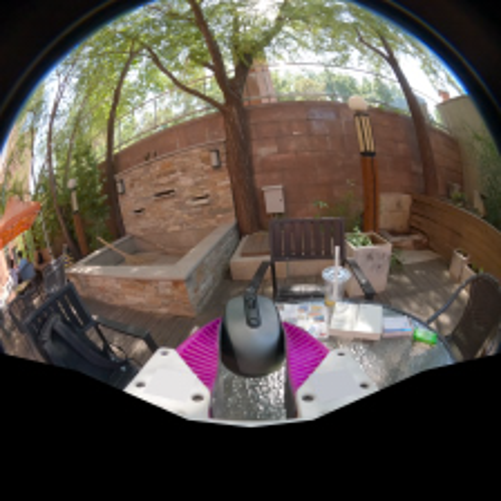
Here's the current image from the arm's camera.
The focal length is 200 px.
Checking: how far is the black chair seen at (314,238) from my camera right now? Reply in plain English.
From where the picture was taken, the black chair seen at (314,238) is about 116.8 cm away.
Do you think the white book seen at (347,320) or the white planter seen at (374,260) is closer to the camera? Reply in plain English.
Between the white book seen at (347,320) and the white planter seen at (374,260), the one more in the foreground is the white book.
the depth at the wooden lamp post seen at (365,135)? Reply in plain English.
The depth of the wooden lamp post seen at (365,135) is 157.1 cm.
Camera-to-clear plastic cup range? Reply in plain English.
The clear plastic cup is at a depth of 56.8 cm.
